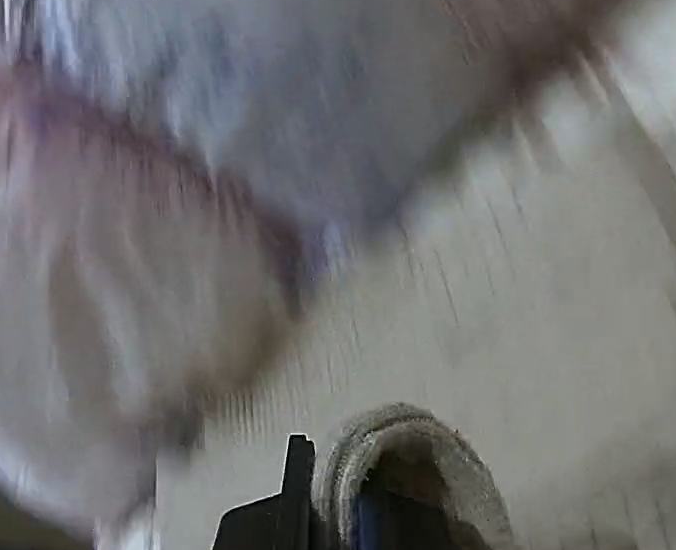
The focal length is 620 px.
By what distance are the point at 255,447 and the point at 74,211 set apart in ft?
0.588

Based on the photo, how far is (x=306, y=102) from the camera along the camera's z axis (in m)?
0.278

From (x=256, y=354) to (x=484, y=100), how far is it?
220 mm

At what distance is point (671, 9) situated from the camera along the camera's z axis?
21.3 cm

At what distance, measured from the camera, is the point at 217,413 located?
41.7cm

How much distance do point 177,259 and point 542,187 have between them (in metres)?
0.222

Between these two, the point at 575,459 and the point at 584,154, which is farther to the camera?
the point at 584,154

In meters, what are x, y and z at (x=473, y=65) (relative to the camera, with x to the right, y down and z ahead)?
(0.059, -0.092, 0.256)

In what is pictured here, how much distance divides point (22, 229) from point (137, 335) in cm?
10.1

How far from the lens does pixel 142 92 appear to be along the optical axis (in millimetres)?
280

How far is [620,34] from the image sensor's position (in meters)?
0.231

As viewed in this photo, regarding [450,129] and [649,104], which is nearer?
[649,104]

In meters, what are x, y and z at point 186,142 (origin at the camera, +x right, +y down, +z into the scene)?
(-0.077, -0.068, 0.305)

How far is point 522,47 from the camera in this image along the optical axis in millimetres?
246

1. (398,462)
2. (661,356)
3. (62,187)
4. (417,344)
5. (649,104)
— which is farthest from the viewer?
(62,187)

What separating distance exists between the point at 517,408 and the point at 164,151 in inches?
8.61

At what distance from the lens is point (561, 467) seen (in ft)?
0.613

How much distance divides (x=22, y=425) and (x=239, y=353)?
0.210 m

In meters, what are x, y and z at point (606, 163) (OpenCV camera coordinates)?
(0.103, -0.044, 0.220)

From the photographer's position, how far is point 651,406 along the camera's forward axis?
167 mm

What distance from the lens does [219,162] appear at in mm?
316

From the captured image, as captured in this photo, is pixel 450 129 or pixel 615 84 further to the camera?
pixel 450 129

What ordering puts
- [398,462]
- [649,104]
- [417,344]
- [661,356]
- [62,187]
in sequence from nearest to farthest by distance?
[398,462], [661,356], [649,104], [417,344], [62,187]
